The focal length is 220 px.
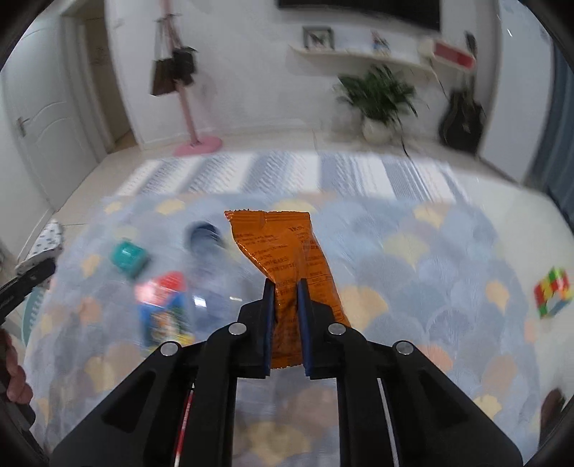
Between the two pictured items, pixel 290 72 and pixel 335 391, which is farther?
pixel 290 72

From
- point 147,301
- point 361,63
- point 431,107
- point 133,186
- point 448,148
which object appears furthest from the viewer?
point 448,148

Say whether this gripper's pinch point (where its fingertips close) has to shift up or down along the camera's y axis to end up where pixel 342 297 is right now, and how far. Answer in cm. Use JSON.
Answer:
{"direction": "down", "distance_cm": 2.4}

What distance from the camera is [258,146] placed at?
1.330 metres

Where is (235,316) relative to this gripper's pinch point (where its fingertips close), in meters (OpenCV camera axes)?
(-0.039, 0.025, 0.024)

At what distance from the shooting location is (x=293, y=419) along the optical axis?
132 millimetres

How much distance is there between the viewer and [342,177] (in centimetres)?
35.0

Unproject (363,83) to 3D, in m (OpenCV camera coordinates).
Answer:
(0.441, -0.863, 1.005)

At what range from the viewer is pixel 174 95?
4.129ft

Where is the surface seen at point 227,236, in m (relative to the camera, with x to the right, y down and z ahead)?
(-0.073, 0.003, 0.266)

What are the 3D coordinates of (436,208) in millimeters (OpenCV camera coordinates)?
(229, -39, 281)

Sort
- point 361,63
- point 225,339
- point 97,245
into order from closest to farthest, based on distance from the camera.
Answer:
point 225,339 → point 97,245 → point 361,63

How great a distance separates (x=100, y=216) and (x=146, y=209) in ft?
0.452

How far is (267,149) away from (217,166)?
961 mm

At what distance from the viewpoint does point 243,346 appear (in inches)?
2.73

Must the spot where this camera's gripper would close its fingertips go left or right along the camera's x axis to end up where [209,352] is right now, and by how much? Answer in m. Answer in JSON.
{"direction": "left", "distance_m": 0.026}

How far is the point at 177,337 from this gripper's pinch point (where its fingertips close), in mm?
122

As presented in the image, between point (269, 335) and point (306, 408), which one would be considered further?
point (306, 408)

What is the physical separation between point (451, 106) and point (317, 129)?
3.593 ft

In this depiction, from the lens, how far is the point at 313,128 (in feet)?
4.776

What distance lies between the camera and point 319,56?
106.2cm

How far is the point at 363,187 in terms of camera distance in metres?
0.329

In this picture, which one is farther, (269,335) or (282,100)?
(282,100)

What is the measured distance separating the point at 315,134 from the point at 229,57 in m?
0.815

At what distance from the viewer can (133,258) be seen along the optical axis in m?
0.226

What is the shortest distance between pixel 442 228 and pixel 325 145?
1.167 metres

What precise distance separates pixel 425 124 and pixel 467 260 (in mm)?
1611
